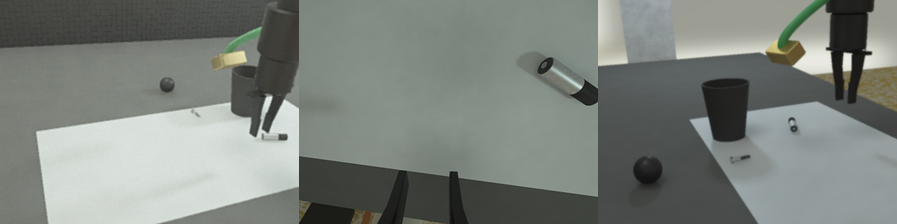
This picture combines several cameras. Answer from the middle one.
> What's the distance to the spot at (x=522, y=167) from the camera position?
Roughly 21.3cm from the viewpoint.
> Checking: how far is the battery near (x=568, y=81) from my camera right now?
About 14.5cm from the camera.
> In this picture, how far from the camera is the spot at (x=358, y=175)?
It's roughly 22.6cm from the lens.
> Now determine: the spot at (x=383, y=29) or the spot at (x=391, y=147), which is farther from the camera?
The spot at (x=391, y=147) is farther.
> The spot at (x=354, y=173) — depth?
It's 22.4cm away.
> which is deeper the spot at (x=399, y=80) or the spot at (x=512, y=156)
My answer is the spot at (x=512, y=156).
